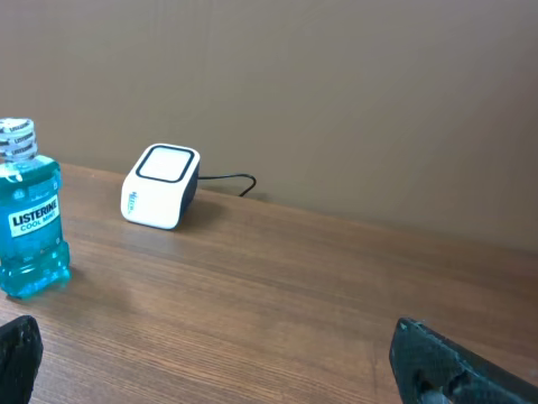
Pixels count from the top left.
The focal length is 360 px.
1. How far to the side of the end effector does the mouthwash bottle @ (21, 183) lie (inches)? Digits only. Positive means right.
-6.9
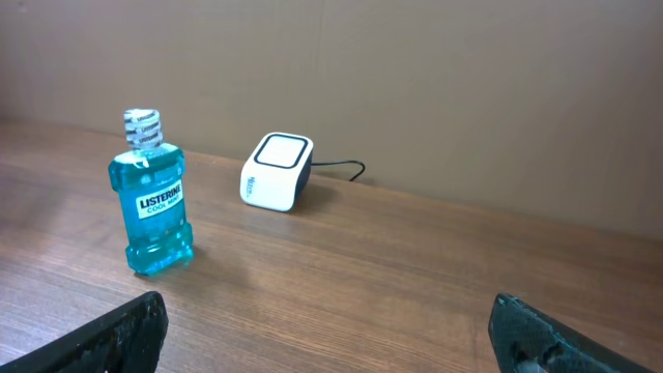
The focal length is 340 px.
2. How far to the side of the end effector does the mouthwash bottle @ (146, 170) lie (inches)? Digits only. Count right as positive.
-7.0
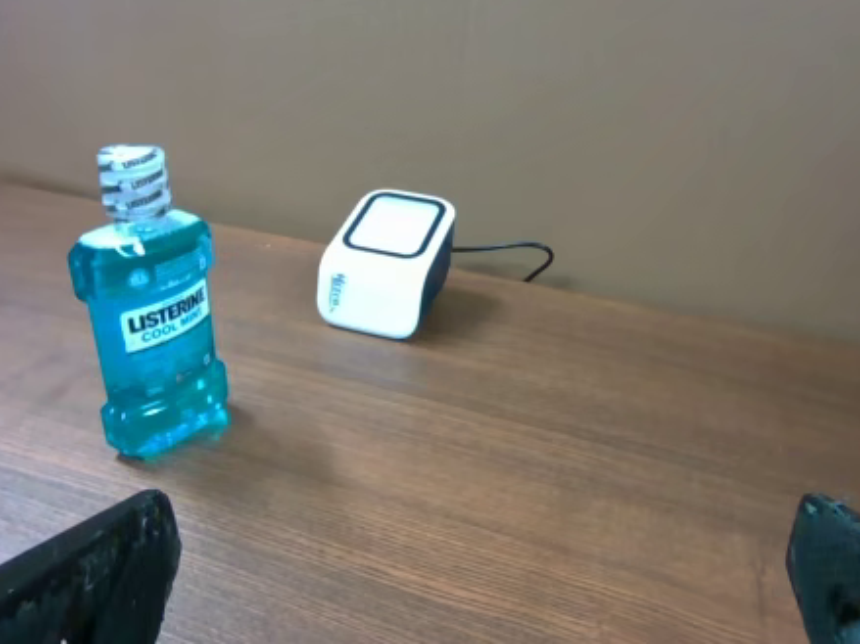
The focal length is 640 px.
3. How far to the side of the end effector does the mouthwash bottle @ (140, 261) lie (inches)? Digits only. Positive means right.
-7.0
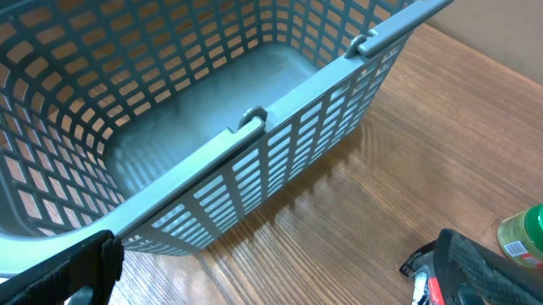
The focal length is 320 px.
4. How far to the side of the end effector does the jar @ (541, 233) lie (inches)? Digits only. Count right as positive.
11.5
